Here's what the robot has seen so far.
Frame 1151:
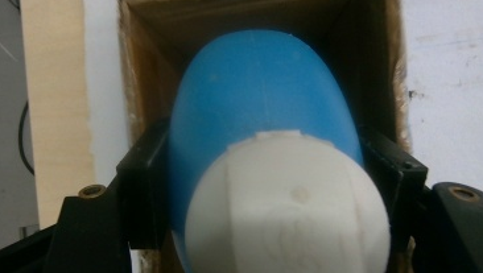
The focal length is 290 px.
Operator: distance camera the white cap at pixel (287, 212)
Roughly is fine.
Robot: 5 cm
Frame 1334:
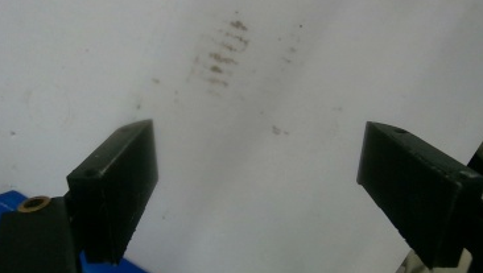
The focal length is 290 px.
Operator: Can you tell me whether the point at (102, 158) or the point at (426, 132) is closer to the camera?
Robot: the point at (102, 158)
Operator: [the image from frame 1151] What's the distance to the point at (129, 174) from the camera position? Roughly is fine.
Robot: 7 cm
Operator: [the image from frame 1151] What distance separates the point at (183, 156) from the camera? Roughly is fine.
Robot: 8 cm
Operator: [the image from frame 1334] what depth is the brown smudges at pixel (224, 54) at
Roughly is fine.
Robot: 27 cm
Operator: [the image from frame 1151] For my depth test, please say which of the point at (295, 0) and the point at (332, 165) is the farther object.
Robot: the point at (295, 0)
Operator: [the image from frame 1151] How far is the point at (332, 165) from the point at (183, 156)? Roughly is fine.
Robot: 4 cm
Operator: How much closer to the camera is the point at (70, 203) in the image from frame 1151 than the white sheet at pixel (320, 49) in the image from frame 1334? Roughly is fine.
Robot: 19 cm
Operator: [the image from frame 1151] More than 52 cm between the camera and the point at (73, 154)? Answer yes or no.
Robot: no
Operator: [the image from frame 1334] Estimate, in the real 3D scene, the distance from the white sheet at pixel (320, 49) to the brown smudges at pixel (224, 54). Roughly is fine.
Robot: 9 cm
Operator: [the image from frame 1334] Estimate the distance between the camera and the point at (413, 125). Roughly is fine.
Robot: 26 cm
